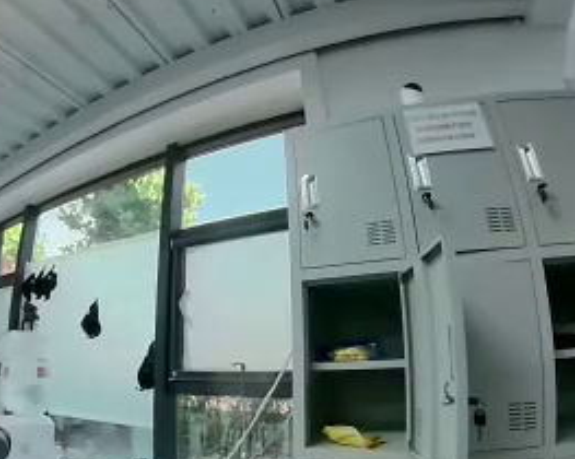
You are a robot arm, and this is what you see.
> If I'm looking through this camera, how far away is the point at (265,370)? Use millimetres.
around 1493mm
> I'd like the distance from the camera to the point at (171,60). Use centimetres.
around 189.7cm
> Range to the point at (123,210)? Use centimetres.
around 221.1cm
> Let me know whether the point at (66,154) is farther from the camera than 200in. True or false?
false
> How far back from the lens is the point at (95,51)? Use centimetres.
around 172.5cm
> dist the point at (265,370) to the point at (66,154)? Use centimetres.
around 208.2cm
